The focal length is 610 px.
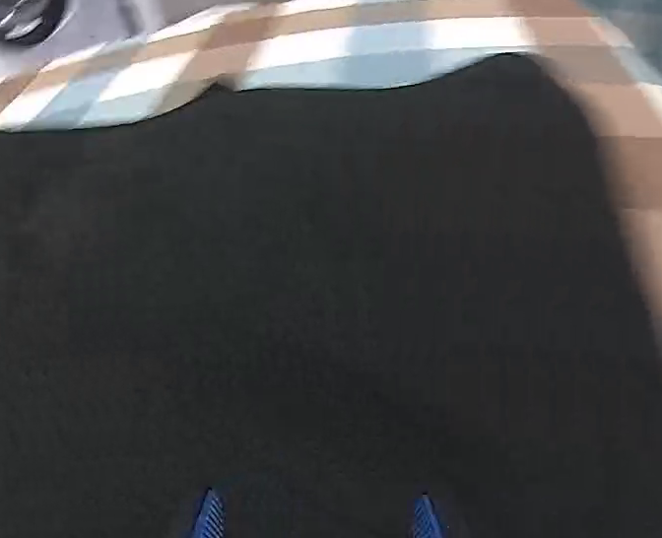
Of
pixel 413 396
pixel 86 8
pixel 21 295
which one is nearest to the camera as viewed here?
pixel 413 396

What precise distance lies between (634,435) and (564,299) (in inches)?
2.28

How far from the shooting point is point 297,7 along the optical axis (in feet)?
1.81

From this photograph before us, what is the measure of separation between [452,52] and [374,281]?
10.19 inches

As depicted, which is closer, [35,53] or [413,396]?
[413,396]

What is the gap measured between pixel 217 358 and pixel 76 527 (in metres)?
0.07

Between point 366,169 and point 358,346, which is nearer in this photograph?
point 358,346

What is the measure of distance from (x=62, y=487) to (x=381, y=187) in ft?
0.58

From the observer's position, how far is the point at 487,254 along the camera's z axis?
225mm

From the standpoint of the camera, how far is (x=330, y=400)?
0.19 metres

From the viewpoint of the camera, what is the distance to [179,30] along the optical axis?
1.872 ft

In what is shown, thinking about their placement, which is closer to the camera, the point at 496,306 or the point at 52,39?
the point at 496,306

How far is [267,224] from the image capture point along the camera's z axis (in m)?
0.26

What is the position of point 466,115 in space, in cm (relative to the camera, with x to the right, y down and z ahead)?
(6.9, -7.9, 29.7)

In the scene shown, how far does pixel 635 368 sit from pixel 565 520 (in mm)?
62

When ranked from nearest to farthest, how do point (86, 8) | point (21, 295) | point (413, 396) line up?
point (413, 396), point (21, 295), point (86, 8)

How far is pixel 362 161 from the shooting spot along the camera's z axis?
0.28 metres

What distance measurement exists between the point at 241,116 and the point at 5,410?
208mm

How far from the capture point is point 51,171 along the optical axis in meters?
0.35

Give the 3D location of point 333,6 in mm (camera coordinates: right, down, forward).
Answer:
(4, -251, 537)

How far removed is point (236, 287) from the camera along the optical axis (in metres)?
0.23

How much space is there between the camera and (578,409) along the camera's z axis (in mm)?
172

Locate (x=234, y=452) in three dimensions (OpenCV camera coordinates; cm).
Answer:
(-2.9, 5.6, 17.6)
